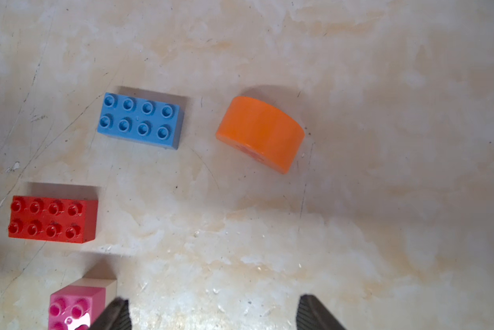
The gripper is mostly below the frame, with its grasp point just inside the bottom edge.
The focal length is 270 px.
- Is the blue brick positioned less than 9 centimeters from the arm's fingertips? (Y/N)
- N.
